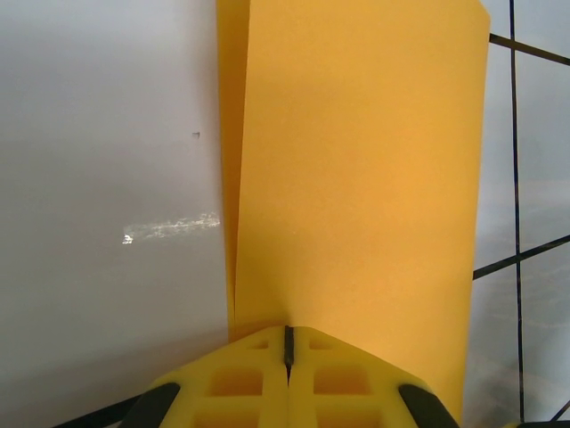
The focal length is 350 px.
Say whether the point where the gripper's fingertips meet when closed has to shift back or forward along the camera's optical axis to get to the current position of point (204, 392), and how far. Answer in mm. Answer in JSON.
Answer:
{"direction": "back", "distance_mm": 30}

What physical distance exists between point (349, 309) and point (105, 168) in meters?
0.078

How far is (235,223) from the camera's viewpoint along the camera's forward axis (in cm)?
8.8

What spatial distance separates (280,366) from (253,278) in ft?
0.083

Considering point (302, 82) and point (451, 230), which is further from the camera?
point (451, 230)

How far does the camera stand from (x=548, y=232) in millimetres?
188

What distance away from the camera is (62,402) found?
69 mm

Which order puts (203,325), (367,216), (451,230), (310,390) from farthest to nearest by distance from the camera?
1. (451,230)
2. (367,216)
3. (203,325)
4. (310,390)

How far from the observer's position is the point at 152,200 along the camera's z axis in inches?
3.02

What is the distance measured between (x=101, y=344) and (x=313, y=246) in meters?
0.057

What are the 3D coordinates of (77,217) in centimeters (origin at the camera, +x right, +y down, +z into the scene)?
(-4.1, 0.0, 6.9)

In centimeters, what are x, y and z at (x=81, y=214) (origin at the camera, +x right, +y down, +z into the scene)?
(-4.0, 0.0, 6.9)

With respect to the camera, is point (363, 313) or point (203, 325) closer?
point (203, 325)

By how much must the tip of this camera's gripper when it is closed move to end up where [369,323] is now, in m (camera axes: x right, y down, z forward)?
(0.026, 0.000, 0.020)

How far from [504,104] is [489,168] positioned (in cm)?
3.2

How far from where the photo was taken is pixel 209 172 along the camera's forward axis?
0.084 metres

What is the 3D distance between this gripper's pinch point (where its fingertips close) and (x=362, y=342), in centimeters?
3.1

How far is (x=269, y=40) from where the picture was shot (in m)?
0.091

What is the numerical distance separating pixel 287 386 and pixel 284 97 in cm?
6.9

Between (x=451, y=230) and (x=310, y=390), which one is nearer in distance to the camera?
(x=310, y=390)

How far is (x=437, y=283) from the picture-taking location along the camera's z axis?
134 mm

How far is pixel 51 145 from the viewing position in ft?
0.218

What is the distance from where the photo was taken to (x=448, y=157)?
0.135 meters

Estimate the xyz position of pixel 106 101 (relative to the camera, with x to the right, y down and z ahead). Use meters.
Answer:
(-0.036, -0.023, 0.071)

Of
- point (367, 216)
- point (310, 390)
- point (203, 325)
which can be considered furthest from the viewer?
point (367, 216)

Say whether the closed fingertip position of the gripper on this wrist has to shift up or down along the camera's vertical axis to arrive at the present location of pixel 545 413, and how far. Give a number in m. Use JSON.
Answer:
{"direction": "down", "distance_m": 0.074}

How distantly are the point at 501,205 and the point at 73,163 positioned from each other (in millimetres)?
168
